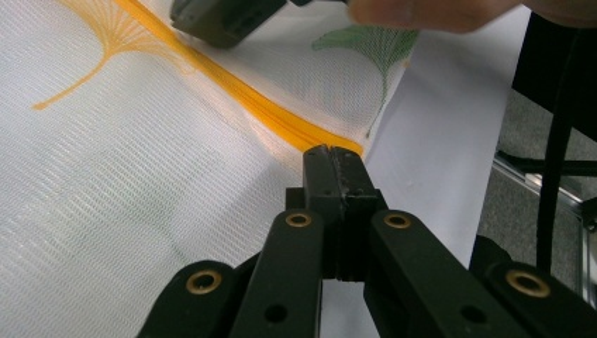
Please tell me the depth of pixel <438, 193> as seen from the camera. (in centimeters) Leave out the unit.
12.0
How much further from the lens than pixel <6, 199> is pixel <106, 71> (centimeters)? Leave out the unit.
2.6
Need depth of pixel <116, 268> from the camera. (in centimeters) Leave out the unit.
8.2
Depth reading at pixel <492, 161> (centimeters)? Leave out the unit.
13.5
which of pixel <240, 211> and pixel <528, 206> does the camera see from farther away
pixel <528, 206>
